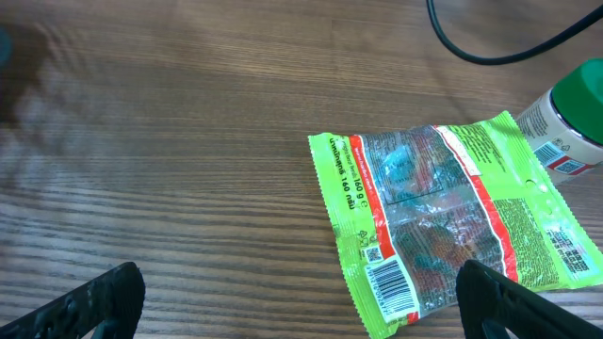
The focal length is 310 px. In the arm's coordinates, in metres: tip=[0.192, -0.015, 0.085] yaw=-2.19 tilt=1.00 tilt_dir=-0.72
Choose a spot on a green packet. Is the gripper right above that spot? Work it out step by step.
Green packet: at (443, 197)
Spot straight below the gripper: (274, 312)
Offset right in the image ~ 0.112 m
Offset up in the image ~ 0.072 m
Image right, in the arm's axes = (cos(yaw), sin(yaw)) = (cos(-2.19), sin(-2.19)) = (-0.580, -0.814)
Image up, in the arm's axes = (-sin(yaw), cos(yaw)) = (0.814, -0.580)
Move = offset right * image right + offset up * image up = 0.112 * (-0.580, -0.814) + 0.072 * (0.814, -0.580) = (-0.006, -0.133) m
New position = tip + move = (0.192, -0.015) + (-0.006, -0.133) = (0.186, -0.148) m
Distance to move = sqrt((-0.006)**2 + (-0.133)**2) = 0.133 m
Lined up (within 0.02 m)? 0.133 >= 0.02, so no
